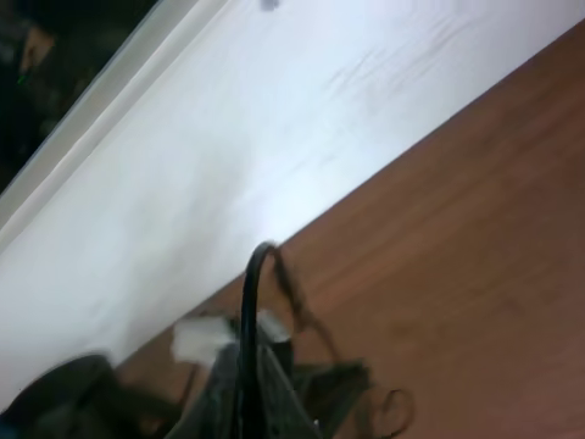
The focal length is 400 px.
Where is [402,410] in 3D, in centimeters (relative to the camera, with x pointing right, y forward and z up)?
(13.5, 50.4, -23.6)

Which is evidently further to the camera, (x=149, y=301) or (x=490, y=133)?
(x=149, y=301)

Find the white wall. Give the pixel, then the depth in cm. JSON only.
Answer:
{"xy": [232, 146], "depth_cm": 50.2}

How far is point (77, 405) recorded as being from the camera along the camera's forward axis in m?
0.199

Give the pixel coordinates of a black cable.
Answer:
(252, 293)

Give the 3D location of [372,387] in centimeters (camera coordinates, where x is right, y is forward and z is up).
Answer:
(10.3, 53.3, -22.1)

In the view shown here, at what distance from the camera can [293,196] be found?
0.621 metres

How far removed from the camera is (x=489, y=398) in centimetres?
46.3

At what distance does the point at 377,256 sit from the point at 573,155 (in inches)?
10.43

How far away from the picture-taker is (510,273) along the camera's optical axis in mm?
497

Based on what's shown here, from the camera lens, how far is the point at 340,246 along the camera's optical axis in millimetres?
636

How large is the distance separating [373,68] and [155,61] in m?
0.260

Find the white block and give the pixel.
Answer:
[196, 339]

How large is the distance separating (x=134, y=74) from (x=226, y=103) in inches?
4.10

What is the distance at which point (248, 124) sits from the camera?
0.485 m

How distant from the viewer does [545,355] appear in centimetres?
45.0

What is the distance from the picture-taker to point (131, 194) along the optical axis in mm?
495

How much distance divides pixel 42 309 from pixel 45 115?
183.2 cm

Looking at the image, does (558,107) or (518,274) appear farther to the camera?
(558,107)

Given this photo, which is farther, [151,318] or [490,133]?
[151,318]
